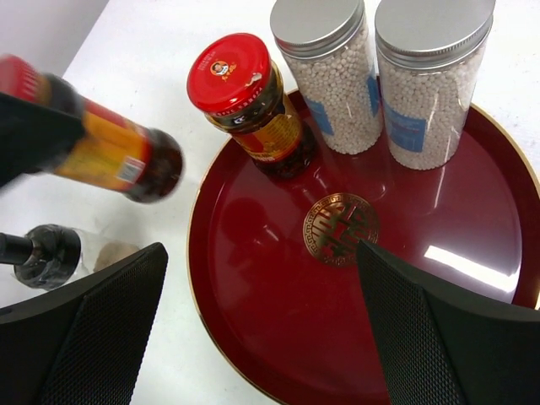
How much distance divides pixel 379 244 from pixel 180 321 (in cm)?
21.5

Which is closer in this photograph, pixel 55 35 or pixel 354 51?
pixel 354 51

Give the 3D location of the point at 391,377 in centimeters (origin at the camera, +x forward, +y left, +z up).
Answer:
(10.6, -3.9, -5.6)

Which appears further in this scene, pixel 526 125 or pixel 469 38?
pixel 526 125

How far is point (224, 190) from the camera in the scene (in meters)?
0.365

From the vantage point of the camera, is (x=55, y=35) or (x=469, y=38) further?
(x=55, y=35)

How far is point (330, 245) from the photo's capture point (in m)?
0.306

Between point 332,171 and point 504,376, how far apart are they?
0.912 feet

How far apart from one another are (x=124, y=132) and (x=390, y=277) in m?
0.201

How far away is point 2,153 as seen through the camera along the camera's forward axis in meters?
0.163

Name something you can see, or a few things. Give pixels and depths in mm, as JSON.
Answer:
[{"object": "round dark-red tray", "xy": [279, 325], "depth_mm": 301}, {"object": "red-lid sauce jar", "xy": [110, 155], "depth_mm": 219}]

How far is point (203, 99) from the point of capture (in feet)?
0.759

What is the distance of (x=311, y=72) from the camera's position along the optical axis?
0.219 m

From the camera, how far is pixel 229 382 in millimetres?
304

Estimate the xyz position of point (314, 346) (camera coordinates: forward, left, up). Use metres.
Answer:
(0.285, -0.037, -0.121)

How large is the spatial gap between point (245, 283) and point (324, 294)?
79 millimetres

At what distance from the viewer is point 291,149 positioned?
0.968 ft

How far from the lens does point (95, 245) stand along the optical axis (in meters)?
0.328
